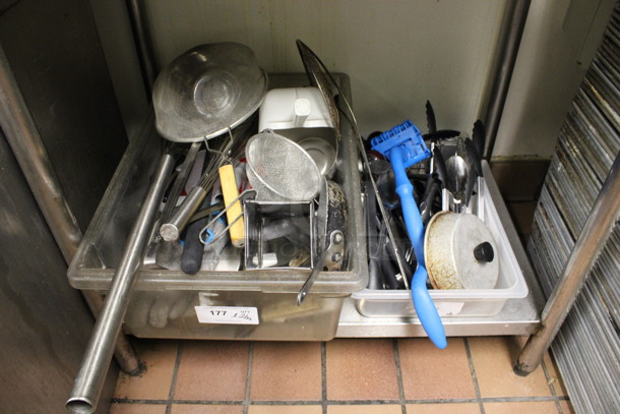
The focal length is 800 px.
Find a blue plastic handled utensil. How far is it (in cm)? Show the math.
Location: (403, 159)
Opposite edges: (396, 126), (437, 346)
Span in the image = sqrt((437 - 396)**2 + (346 - 126)**2) = 224 px
Real span ~ 39.2 cm
Depth = focal length * real span / span in the image = 800 * 39.2 / 224 = 140.0 cm
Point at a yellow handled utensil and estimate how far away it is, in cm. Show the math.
Location: (232, 204)
Opposite edges: (226, 165), (239, 246)
Span in the image = sqrt((239 - 226)**2 + (246 - 165)**2) = 82 px
Real span ~ 13.2 cm
Depth = focal length * real span / span in the image = 800 * 13.2 / 82 = 128.8 cm
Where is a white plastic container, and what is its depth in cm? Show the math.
Location: (455, 298)
Opposite edges: (362, 314), (516, 261)
Span in the image = sqrt((516 - 362)**2 + (314 - 261)**2) = 163 px
Real span ~ 28.1 cm
Depth = focal length * real span / span in the image = 800 * 28.1 / 163 = 137.9 cm
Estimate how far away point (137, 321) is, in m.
1.344
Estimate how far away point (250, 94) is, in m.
1.415
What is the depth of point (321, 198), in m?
1.278
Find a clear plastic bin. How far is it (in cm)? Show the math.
Location: (219, 289)
Opposite edges: (78, 252), (367, 277)
Span in the image = sqrt((367 - 78)**2 + (277 - 252)**2) = 290 px
Real span ~ 47.3 cm
Depth = focal length * real span / span in the image = 800 * 47.3 / 290 = 130.5 cm
